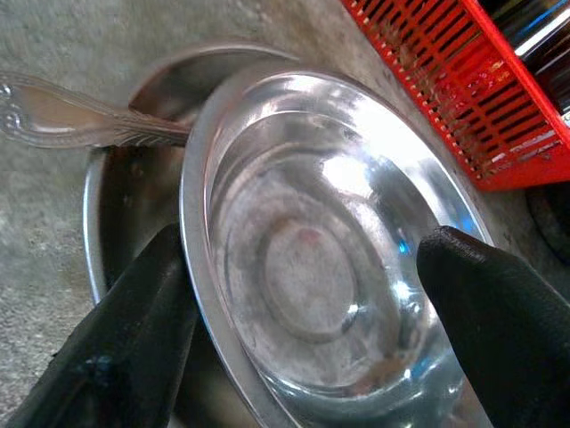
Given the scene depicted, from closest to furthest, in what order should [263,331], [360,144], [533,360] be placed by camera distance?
[533,360], [263,331], [360,144]

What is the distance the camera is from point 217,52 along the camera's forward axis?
0.143 m

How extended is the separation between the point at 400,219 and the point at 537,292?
11.6 centimetres

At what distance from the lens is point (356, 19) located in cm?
32.9

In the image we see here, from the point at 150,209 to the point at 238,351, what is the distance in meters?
0.065

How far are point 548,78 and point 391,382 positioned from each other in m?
0.278

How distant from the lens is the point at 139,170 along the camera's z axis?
0.378ft

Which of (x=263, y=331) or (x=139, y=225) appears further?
(x=263, y=331)

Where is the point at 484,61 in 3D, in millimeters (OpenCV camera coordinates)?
(152, -113, 274)

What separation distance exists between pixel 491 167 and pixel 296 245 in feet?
0.777

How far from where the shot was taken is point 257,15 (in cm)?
23.8

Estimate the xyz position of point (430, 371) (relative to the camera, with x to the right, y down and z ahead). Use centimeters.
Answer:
(5.6, 6.2, 13.8)

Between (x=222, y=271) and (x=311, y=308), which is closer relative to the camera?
(x=222, y=271)

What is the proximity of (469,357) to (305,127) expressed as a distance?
11.0 centimetres

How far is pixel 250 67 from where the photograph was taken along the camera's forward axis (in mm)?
124

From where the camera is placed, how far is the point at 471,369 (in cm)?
7.6

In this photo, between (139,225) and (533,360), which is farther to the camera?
(139,225)

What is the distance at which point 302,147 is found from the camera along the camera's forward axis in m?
0.164

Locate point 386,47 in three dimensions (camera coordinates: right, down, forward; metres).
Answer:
(0.091, -0.146, 0.325)

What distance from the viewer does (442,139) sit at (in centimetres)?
33.2

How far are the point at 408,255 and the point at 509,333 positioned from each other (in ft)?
0.364

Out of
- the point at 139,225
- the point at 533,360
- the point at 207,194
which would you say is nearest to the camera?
the point at 533,360

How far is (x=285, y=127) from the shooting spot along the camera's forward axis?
0.151 metres
